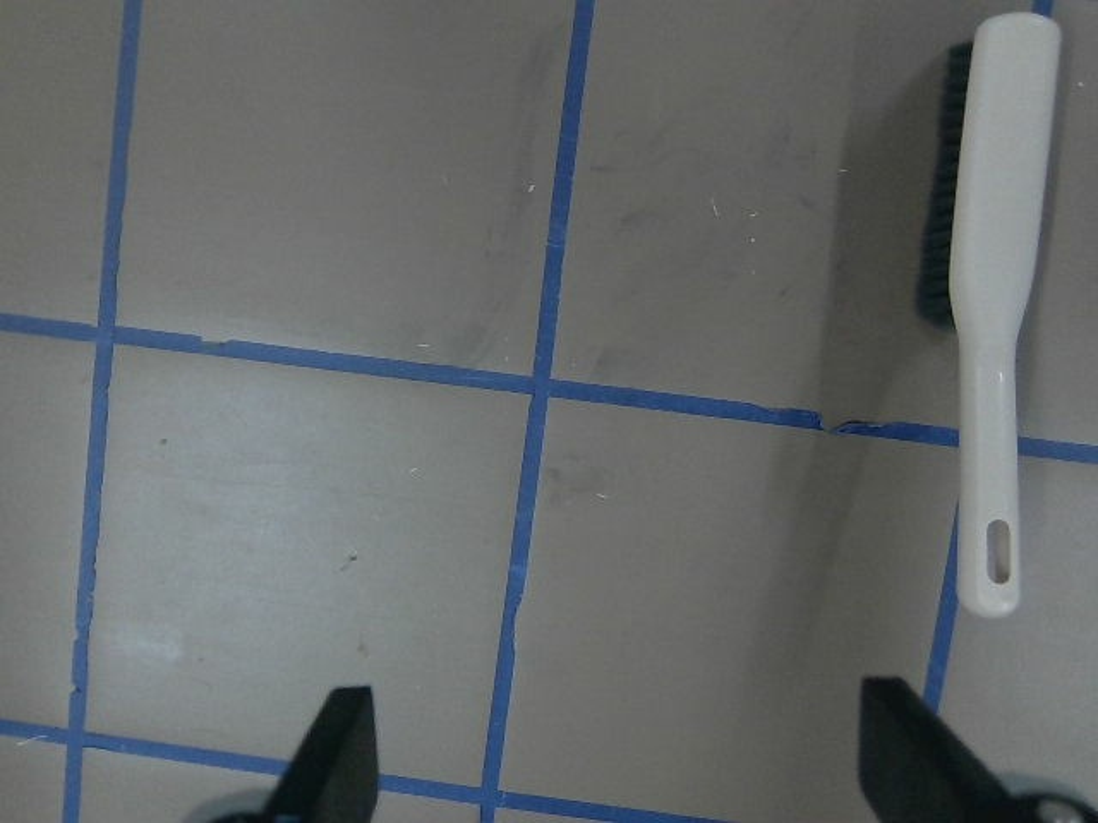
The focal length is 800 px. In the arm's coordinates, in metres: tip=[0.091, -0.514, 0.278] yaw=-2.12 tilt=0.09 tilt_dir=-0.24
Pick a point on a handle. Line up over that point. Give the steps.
Handle: pixel (989, 540)
Going straight down, the gripper lands at: (593, 509)
Offset right in the image ≈ 0.173 m
Offset up in the image ≈ -0.005 m
Image right, in the arm's axes = (cos(yaw), sin(yaw)) = (cos(-2.12), sin(-2.12)) = (-0.522, -0.853)
Image up, in the arm's axes = (-sin(yaw), cos(yaw)) = (0.853, -0.522)
Move = offset right · image right + offset up · image up = 0.173 · (-0.522, -0.853) + (-0.005) · (0.853, -0.522) = (-0.095, -0.145) m
Goal = tip + move = (0.091, -0.514) + (-0.095, -0.145) = (-0.004, -0.659) m
Length of the move = √((-0.095)² + (-0.145)²) = 0.173 m
Lined up before moving (within 0.02 m)? 0.173 ≥ 0.02, so no
